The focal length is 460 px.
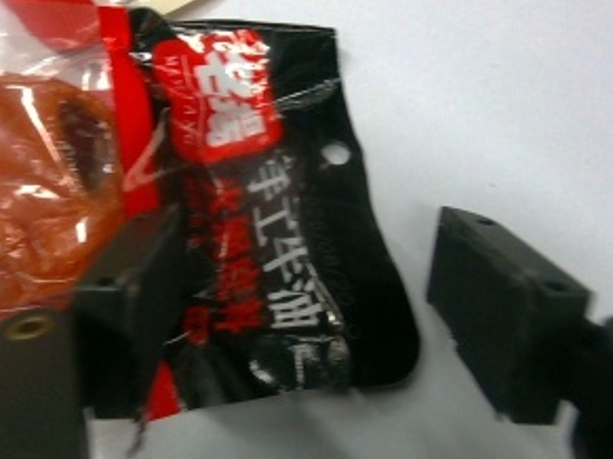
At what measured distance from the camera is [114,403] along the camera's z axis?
0.216 feet

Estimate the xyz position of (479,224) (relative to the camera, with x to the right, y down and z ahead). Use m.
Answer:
(0.032, -0.001, 0.089)

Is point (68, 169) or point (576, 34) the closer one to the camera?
point (68, 169)

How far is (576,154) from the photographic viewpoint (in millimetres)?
131

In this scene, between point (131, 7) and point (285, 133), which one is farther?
point (131, 7)

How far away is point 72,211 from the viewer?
0.309 feet

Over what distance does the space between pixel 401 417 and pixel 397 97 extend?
0.088 m

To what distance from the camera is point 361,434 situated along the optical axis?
9.8 centimetres

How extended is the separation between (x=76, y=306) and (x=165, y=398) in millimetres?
42

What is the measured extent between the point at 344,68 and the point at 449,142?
0.129 feet

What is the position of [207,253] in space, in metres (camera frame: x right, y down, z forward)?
(-0.020, 0.005, 0.092)

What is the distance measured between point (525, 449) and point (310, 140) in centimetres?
8.2

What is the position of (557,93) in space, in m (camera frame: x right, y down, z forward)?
(0.073, -0.040, 0.140)

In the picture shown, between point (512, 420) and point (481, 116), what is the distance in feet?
0.291

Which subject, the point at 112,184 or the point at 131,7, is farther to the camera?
the point at 131,7

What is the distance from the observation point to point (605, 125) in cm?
13.6

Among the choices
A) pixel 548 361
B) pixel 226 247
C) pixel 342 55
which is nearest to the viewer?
pixel 548 361

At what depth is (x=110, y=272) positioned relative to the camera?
64mm

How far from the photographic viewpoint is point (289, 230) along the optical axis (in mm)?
102

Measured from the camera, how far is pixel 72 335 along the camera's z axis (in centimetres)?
5.9

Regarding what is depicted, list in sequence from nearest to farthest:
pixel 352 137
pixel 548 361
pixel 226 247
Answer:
pixel 548 361, pixel 226 247, pixel 352 137

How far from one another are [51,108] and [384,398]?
10.2 cm

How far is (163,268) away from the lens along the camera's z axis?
74 millimetres
